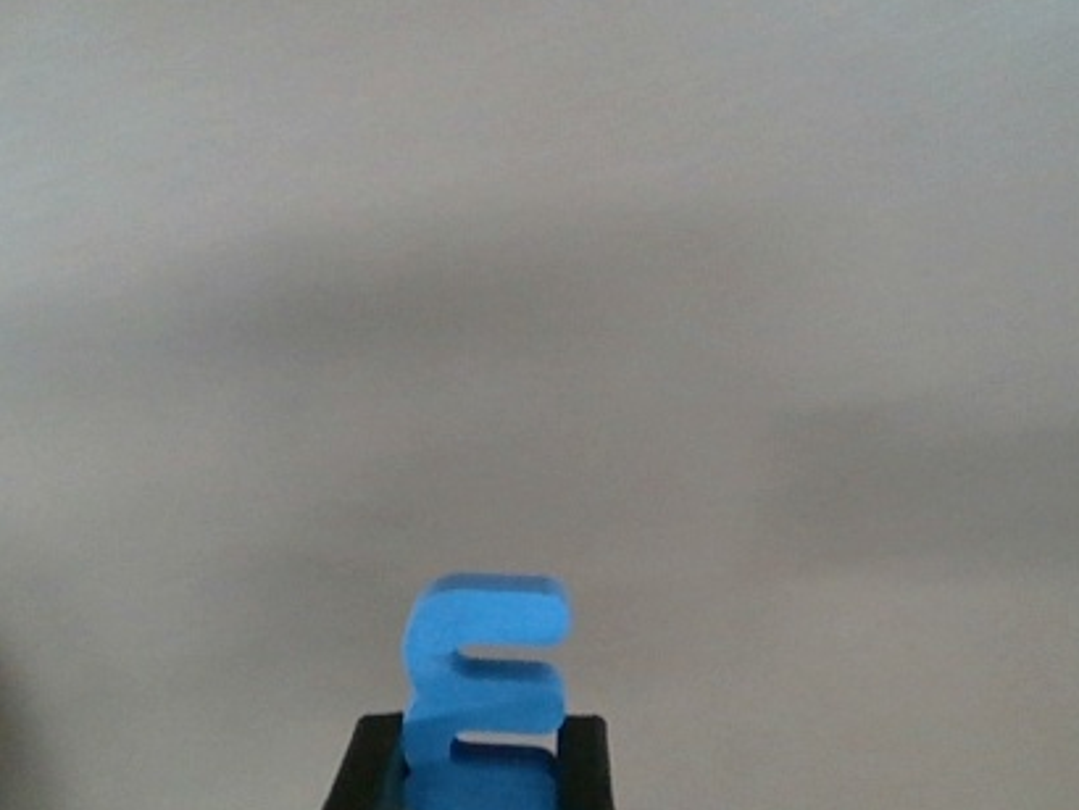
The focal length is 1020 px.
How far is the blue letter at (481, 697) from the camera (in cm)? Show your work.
Physical size ≈ 2.2 cm
Endpoints: (411, 694), (564, 701)
Apparent size = √((564 − 411)² + (701 − 694)²) = 153 px
Distance from the camera = focal length × physical size / apparent size = 1020 × 2.2 / 153 = 14.7 cm
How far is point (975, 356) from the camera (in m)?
0.23
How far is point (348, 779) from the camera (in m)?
0.14
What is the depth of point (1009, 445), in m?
0.23
